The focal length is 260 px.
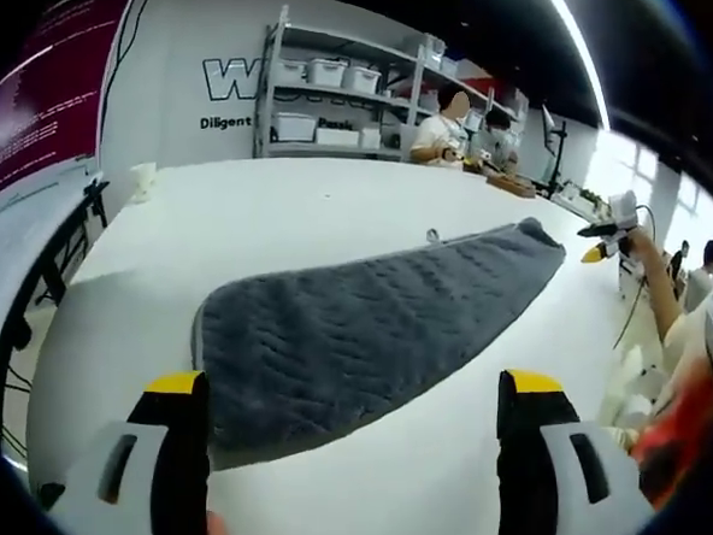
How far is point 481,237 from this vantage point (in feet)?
1.488

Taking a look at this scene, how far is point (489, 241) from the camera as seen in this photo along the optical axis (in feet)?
1.441

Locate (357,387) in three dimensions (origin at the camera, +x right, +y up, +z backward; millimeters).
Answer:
(1, -81, -160)

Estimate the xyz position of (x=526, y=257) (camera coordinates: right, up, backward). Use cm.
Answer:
(32.6, 1.8, -40.9)

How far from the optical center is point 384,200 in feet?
1.911

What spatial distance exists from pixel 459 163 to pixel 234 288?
179.8 cm

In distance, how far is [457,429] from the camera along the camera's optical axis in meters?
0.142

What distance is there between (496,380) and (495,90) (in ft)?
18.128

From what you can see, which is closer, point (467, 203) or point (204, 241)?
point (204, 241)

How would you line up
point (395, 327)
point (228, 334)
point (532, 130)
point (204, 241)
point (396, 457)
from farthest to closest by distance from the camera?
point (532, 130) → point (204, 241) → point (395, 327) → point (228, 334) → point (396, 457)

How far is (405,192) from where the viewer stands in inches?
27.20

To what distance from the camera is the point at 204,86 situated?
1.655m

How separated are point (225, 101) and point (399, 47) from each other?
226.0 centimetres

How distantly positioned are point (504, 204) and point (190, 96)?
8.773 ft

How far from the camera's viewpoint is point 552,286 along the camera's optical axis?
34.5 cm

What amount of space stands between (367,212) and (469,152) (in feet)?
5.354

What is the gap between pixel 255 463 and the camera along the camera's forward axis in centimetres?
10.7

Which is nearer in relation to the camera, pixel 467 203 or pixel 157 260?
pixel 157 260

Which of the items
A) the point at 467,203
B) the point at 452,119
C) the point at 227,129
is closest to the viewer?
the point at 467,203

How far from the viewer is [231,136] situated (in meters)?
2.107

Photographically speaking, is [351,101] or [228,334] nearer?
[228,334]

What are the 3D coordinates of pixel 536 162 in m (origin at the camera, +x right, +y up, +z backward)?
(4.190, 2.417, -4.463)

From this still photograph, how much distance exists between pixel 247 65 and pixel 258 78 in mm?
202
